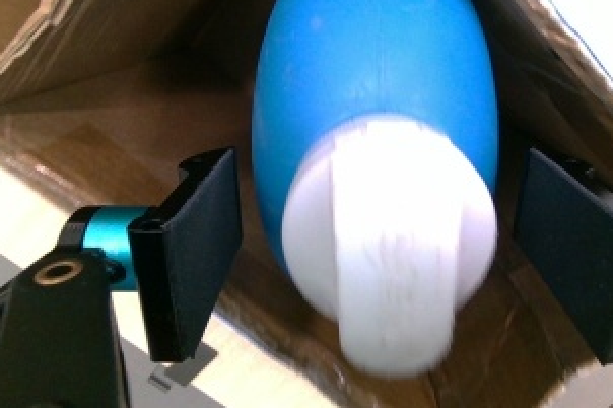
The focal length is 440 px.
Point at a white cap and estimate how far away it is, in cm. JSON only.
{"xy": [388, 238], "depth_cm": 5.7}
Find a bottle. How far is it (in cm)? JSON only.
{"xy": [372, 78], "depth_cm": 6.4}
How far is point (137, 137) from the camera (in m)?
0.128
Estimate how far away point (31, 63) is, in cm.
9.2
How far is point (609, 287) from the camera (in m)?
0.073
